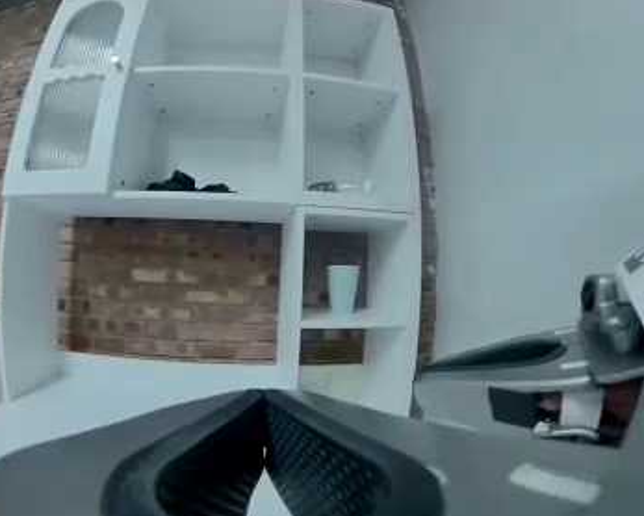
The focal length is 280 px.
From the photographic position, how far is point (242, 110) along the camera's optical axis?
0.697 meters

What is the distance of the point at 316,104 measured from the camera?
75.7 centimetres

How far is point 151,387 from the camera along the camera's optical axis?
69.4 cm

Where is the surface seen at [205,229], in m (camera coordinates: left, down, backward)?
(0.368, -0.093, -0.833)

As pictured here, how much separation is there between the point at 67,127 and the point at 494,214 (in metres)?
1.192

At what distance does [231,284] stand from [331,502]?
2.748 feet

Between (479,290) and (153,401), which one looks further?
(479,290)

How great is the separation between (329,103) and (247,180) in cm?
33.0

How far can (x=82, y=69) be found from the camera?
45.3 cm

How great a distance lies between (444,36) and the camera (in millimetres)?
967

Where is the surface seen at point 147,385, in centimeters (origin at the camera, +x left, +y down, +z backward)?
(50.9, 38.8, -69.1)

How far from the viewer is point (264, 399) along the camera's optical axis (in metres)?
0.098

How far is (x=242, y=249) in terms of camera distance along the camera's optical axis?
0.867 m

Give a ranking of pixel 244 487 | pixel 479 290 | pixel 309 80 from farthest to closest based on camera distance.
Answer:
pixel 479 290 → pixel 309 80 → pixel 244 487

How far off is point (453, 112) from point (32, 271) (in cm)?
147.3

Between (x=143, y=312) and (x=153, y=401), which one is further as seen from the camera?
(x=143, y=312)

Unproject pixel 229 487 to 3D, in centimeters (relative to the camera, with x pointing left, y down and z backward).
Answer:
(2.9, 8.1, -7.8)

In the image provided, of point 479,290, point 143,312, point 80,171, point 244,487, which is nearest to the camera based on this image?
point 244,487

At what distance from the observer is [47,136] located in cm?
43.4

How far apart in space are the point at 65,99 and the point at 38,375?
2.507 ft

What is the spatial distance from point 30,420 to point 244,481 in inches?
31.42

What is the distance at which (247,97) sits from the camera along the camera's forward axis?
25.34 inches

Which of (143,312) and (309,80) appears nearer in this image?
(309,80)
